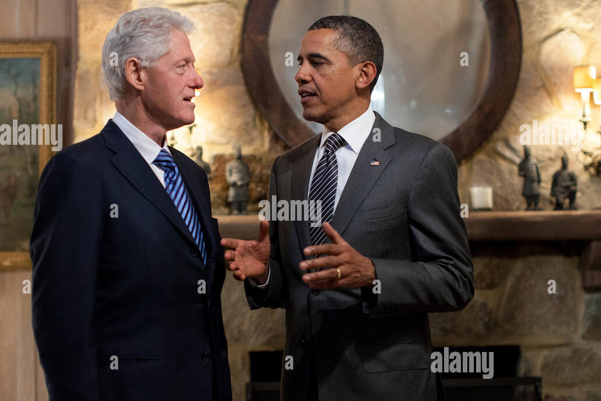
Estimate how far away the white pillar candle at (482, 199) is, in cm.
261.9
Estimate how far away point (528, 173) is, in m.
2.607
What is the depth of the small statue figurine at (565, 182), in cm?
261.9
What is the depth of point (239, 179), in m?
2.584
